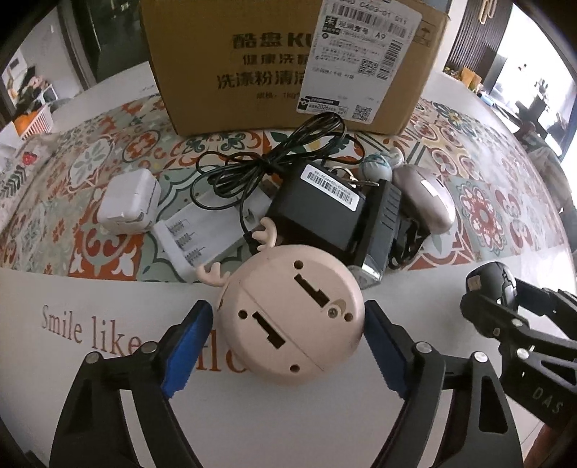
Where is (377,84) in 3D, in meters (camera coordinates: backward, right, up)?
(-0.133, 0.074, 0.130)

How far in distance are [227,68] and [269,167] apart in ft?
0.289

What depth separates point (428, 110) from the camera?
0.247m

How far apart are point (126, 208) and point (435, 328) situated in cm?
23.1

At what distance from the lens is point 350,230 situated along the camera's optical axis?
0.122 metres

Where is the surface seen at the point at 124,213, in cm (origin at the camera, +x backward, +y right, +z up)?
(-12.0, -10.9, 2.1)

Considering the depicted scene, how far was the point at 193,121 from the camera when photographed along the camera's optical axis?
0.162m

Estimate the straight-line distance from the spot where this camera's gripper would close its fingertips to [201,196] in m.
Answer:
0.094

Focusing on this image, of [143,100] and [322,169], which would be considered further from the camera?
[143,100]

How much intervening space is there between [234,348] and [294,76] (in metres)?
0.183

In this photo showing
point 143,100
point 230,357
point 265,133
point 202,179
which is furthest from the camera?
point 143,100

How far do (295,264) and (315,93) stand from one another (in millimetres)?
138

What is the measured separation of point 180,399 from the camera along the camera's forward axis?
10.2 cm

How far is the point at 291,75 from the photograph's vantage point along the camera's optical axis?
13.2 cm

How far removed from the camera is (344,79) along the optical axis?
132 millimetres

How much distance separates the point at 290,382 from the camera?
87mm

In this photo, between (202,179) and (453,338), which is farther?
(202,179)

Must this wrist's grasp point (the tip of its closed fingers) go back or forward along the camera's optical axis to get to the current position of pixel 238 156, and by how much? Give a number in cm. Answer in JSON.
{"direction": "forward", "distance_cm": 4.3}

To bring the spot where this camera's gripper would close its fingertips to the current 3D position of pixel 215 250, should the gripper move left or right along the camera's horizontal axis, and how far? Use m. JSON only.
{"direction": "left", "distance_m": 0.045}

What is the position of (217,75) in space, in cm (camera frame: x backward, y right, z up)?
(-12.4, -5.1, 12.6)

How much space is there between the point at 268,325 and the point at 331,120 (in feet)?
0.445

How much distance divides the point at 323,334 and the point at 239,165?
0.107m

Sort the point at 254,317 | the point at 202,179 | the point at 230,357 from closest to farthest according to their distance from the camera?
the point at 254,317, the point at 230,357, the point at 202,179

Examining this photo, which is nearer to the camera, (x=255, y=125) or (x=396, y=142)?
(x=255, y=125)

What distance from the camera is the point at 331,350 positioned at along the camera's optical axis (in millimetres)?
90

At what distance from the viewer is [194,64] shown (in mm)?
111

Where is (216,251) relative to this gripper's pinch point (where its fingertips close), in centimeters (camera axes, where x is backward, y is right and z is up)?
(-0.6, -4.4, 3.1)
